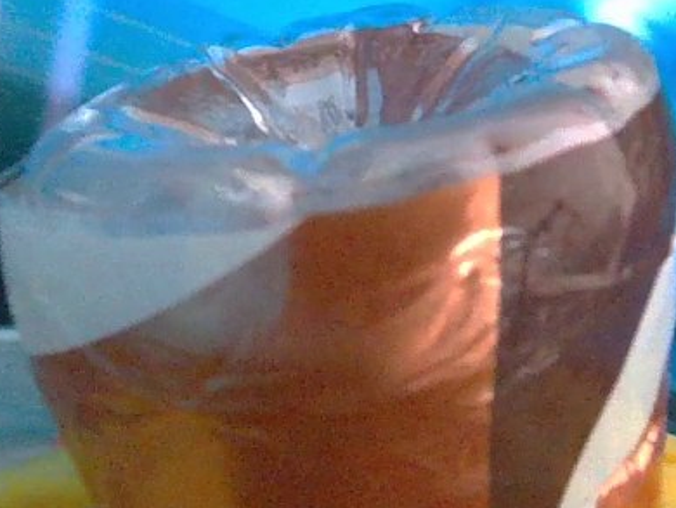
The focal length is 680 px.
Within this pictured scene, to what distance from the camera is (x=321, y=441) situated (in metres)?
0.053

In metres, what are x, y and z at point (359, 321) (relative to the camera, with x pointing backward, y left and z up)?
(-0.052, -0.002, -0.005)

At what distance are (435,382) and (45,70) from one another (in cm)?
53.2

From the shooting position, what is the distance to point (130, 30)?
489mm

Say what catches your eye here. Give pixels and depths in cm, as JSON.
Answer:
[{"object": "brown-labelled bottle", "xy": [356, 361], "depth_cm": 5.2}]

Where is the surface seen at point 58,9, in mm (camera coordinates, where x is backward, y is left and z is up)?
(-484, 199, 175)

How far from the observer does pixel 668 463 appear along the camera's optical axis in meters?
0.073

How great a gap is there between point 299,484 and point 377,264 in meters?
0.018

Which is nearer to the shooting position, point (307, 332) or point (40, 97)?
point (307, 332)

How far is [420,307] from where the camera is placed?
5.2cm

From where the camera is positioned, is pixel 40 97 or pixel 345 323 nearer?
pixel 345 323

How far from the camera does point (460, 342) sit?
0.053 m

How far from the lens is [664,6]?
1.464 ft

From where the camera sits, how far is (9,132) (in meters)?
0.544

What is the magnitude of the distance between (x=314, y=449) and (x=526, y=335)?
19mm

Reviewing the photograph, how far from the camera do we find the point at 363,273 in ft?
0.171
